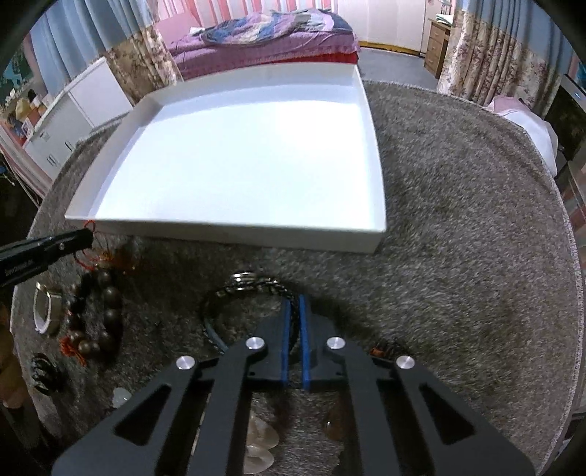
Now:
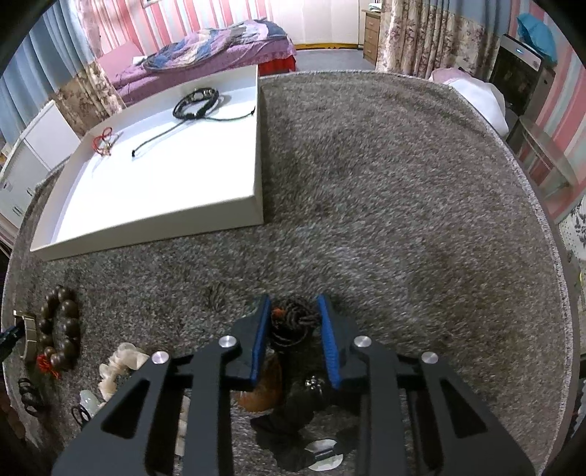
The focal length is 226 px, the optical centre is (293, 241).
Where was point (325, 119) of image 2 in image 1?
[426, 147]
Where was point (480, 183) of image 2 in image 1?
[543, 243]
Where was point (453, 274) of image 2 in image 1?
[512, 329]
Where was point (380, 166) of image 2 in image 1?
[474, 212]
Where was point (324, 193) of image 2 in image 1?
[429, 232]
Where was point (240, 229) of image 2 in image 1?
[347, 254]
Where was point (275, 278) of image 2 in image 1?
[380, 315]
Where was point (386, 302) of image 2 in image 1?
[464, 347]
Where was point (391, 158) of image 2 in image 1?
[483, 205]
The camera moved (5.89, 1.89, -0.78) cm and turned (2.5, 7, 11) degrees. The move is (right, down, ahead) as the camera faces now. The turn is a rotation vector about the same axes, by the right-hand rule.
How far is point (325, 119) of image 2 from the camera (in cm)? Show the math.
Same point in image 1: (426, 147)
Lens distortion: too large to triangulate
Estimated depth ≈ 21.5 cm
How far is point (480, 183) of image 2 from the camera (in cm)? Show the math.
Same point in image 1: (543, 243)
Lens distortion: too large to triangulate
Estimated depth ≈ 16.8 cm
